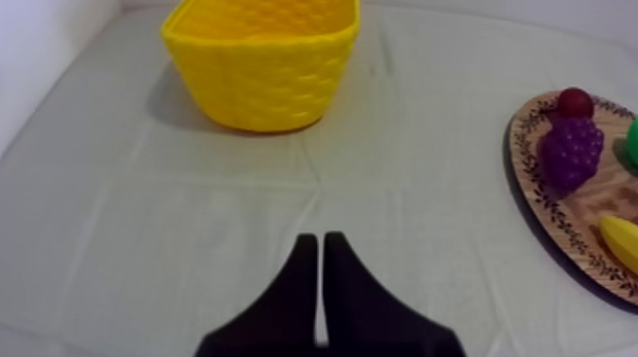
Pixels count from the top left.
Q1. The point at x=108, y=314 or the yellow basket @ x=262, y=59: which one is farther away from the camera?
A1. the yellow basket @ x=262, y=59

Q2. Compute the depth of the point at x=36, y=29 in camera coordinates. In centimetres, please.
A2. 43.3 centimetres

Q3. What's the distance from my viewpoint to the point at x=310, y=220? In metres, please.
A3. 0.350 metres

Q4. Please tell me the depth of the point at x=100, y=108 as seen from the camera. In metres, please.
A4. 0.461 metres

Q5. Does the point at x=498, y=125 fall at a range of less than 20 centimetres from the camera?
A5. no

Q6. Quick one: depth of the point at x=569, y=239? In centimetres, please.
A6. 31.8 centimetres

